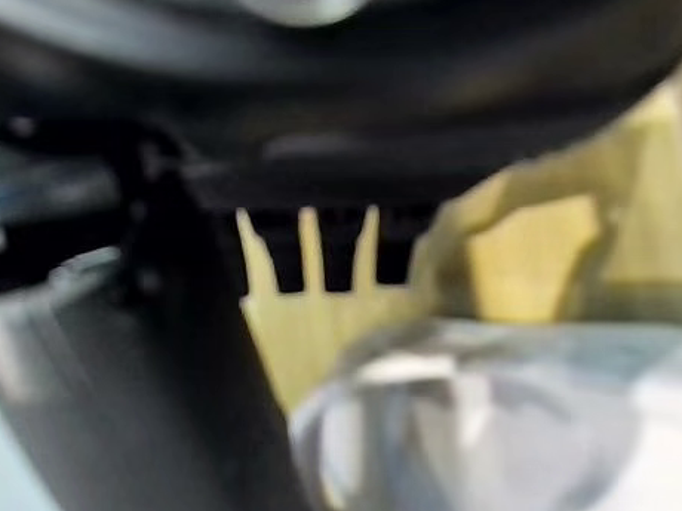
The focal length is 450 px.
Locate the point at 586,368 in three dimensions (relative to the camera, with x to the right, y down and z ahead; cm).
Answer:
(6.6, 3.0, 11.8)

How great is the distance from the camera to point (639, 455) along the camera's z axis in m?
0.107

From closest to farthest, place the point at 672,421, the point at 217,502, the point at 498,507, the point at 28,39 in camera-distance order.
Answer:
the point at 28,39 < the point at 217,502 < the point at 672,421 < the point at 498,507

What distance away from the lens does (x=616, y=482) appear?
0.112 metres

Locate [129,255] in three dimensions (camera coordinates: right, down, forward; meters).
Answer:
(-0.026, 0.000, 0.055)

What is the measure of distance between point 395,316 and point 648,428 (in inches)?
5.24

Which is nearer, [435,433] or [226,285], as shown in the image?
[226,285]

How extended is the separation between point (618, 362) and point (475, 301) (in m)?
0.059

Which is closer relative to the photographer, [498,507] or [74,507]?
[74,507]

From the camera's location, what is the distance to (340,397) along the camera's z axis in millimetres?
175

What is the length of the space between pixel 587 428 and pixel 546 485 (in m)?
0.023

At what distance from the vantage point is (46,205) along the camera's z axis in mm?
61

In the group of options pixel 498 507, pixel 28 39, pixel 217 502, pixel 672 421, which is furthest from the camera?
pixel 498 507

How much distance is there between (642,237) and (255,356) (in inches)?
3.89

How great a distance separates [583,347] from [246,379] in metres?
0.097

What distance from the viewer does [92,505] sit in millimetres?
62

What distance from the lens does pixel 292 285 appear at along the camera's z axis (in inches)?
5.08

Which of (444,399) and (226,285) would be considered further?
(444,399)

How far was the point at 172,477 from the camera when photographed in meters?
0.063

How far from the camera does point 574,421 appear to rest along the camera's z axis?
122 millimetres

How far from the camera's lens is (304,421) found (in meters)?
0.171

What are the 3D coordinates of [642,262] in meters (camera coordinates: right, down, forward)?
(0.075, 0.002, 0.112)

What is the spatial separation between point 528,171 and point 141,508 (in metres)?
0.133
